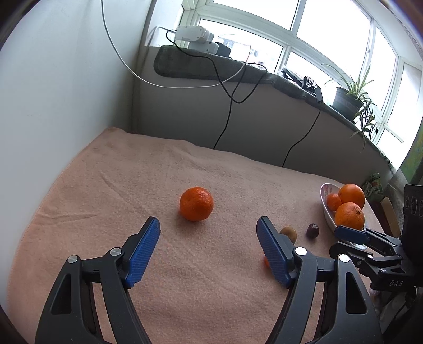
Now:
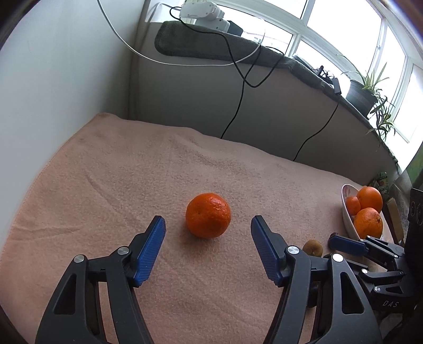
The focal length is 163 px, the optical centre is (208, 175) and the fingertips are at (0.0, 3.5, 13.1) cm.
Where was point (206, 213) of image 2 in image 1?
[193, 200]
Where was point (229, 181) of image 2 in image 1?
[215, 181]
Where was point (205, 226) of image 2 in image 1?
[193, 210]
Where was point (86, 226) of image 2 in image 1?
[102, 213]
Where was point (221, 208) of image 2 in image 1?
[205, 196]
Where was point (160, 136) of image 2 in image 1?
[160, 147]
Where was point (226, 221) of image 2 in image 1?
[208, 206]
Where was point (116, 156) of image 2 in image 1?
[126, 162]
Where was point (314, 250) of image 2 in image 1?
[287, 235]
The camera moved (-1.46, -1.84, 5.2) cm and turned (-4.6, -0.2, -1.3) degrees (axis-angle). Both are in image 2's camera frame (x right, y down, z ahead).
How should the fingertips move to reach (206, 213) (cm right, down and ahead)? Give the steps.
Match in image 1: (193, 200)
Lens distortion: small
Without the rotation = (193, 200) rotated by (4.6, 0.2, 1.3) degrees = (193, 186)
Parallax in y = 186 - 213 = -27 px
Pixels from centre = 186 - 175 = 11 px
Depth = (focal length * move down - pixels from centre * move ahead) / parallax = (163 * (-1.84) - 11 * 5.2) / (-27) = (-299.92 - 57.2) / (-27) = -357.12 / (-27) = 13.2 cm
Right of the camera = (x - centre x) * depth / focal length = (206 - 208) * 13.2 / 163 = -0.2 cm
Down from the camera = (y - centre y) * depth / focal length = (213 - 175) * 13.2 / 163 = 3.1 cm
Offset = (right, down, depth) - fingertips = (-0.2, 3.1, 13.2) - (0.0, 3.5, 13.1) = (-0.2, -0.4, 0.1) cm
Between the fingers? yes
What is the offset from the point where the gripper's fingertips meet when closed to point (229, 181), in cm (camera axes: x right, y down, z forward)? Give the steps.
Match in image 1: (215, 181)
Lens distortion: small
Without the rotation = (215, 181) rotated by (4.6, 0.2, 1.3) degrees = (216, 168)
Parallax in x = 216 - 229 = -13 px
Pixels from centre = 216 - 208 = 8 px
Depth = (focal length * move right - pixels from centre * move ahead) / parallax = (163 * (-1.46) - 8 * 5.2) / (-13) = (-237.98 - 41.6) / (-13) = -279.58 / (-13) = 21.5 cm
Right of the camera = (x - centre x) * depth / focal length = (229 - 208) * 21.5 / 163 = 2.8 cm
Down from the camera = (y - centre y) * depth / focal length = (181 - 175) * 21.5 / 163 = 0.8 cm
Offset = (right, down, depth) - fingertips = (2.8, 0.8, 21.5) - (0.0, 3.5, 13.1) = (2.8, -2.7, 8.4) cm
Between the fingers? no
